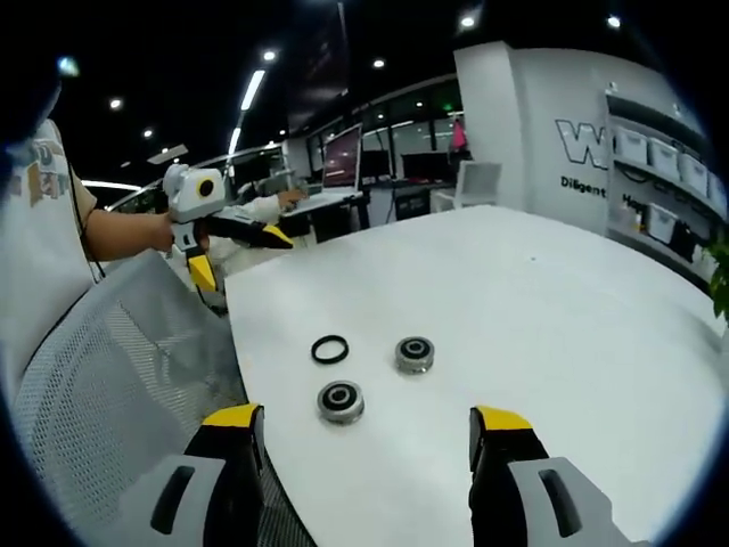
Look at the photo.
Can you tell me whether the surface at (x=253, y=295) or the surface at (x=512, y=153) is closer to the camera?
the surface at (x=253, y=295)
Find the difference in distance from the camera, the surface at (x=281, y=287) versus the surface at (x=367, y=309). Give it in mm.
about 92 millimetres
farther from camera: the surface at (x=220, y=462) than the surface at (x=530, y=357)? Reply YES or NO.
NO
